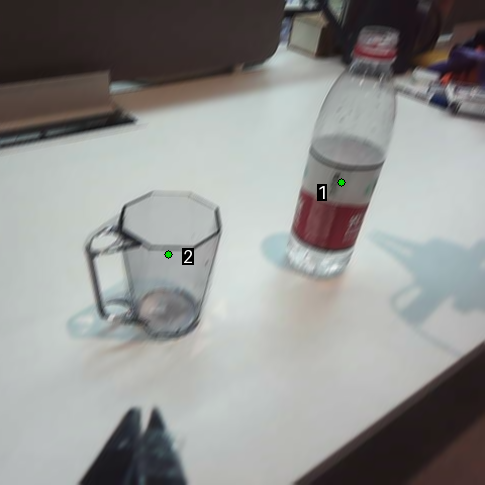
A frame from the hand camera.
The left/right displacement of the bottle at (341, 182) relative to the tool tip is 13.9 centimeters to the right.
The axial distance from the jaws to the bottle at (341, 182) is 31.2 centimeters.
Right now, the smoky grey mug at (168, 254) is 23.9 centimeters from the gripper tips.
